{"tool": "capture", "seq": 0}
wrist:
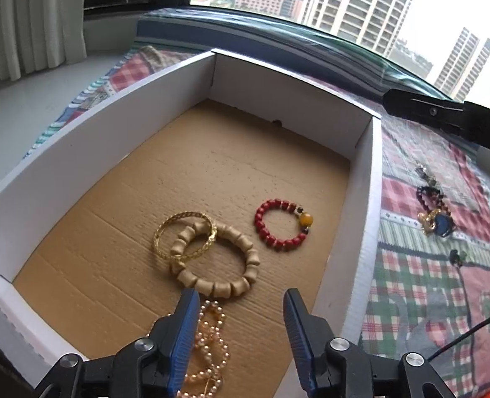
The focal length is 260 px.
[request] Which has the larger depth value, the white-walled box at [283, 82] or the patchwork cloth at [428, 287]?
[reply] white-walled box
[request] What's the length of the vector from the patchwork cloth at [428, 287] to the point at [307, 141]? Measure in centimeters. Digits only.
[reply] 30.9
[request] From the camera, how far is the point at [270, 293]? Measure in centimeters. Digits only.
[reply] 24.4
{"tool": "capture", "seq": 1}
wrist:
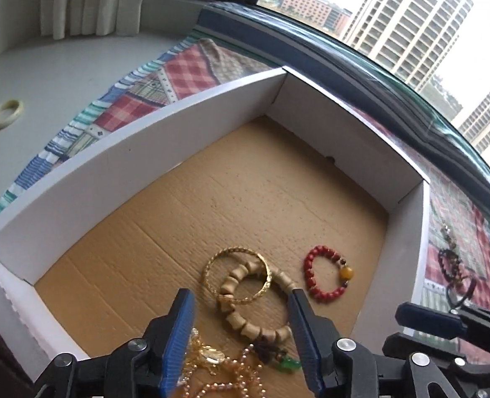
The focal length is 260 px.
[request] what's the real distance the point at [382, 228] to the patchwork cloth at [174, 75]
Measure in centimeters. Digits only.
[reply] 46.0
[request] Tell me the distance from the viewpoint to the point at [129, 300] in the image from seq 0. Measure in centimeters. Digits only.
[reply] 21.0
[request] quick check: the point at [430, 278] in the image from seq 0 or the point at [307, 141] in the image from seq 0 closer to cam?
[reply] point at [430, 278] in the image from seq 0
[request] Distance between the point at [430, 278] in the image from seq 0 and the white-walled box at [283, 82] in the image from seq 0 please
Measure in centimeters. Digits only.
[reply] 38.6
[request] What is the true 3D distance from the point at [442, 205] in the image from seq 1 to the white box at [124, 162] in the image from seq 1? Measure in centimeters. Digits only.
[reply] 71.2
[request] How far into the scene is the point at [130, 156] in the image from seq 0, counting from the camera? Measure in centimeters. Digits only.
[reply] 32.9
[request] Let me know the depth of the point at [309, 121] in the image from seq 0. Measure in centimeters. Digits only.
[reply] 41.9
